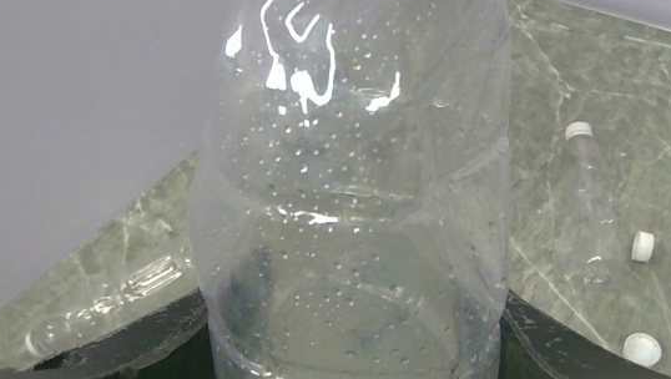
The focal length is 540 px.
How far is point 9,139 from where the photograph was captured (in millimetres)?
624

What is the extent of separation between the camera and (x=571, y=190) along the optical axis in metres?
0.602

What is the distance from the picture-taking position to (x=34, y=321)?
2.165 feet

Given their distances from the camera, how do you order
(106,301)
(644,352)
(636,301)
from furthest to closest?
(106,301)
(636,301)
(644,352)

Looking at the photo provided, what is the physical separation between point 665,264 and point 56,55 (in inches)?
27.06

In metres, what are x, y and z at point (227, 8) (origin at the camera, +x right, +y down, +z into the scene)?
(-0.142, -0.243, 0.743)

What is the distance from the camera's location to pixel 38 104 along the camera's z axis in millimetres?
628

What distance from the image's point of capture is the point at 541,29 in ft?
2.645

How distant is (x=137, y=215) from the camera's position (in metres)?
0.736

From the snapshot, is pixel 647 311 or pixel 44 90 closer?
pixel 647 311

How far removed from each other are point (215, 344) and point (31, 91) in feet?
2.025

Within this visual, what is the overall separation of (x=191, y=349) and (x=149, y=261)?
2.055ft

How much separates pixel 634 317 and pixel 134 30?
2.094 feet

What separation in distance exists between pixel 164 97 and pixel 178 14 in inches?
4.26

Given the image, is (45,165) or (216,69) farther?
(216,69)

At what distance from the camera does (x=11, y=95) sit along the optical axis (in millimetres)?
608

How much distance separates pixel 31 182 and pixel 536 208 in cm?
58.5

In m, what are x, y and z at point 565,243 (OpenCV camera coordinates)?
(0.249, 0.059, 0.559)

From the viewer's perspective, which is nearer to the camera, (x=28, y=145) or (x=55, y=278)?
(x=28, y=145)

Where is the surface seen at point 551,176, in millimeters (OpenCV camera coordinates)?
(259, -16, 621)

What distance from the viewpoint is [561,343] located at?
0.085 metres

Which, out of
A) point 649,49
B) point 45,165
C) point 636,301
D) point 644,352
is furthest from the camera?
point 649,49

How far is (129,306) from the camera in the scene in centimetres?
60.4
